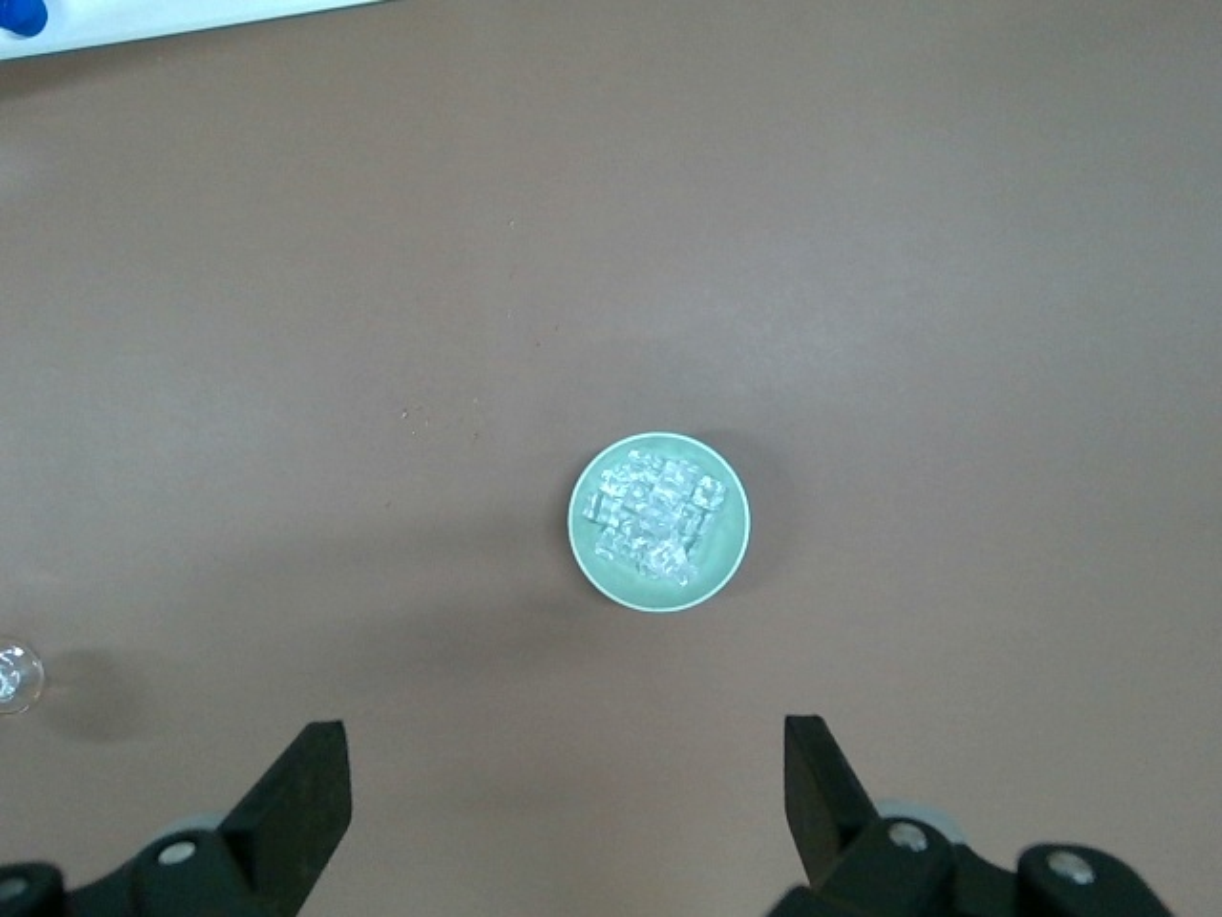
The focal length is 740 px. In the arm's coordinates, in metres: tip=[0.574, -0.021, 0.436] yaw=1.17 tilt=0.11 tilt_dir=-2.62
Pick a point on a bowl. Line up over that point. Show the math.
Bowl: pixel (579, 551)
Where the gripper would land: (643, 510)
Error right in the image: about -0.048 m
Error up in the image: about -0.029 m
Image right, in the arm's axes = (cos(yaw), sin(yaw)) = (cos(1.17), sin(1.17)) = (0.390, 0.921)
Image up, in the arm's axes = (-sin(yaw), cos(yaw)) = (-0.921, 0.390)
Move = error right * image right + error up * image up = -0.048 * (0.390, 0.921) + (-0.029) * (-0.921, 0.390) = (0.008, -0.056) m
Target = tip + move = (0.574, -0.021) + (0.008, -0.056) = (0.582, -0.077) m
Distance to move = sqrt(0.008^2 + (-0.056)^2) = 0.057 m
Lined up already (within 0.02 m)? 0.057 >= 0.02, so no
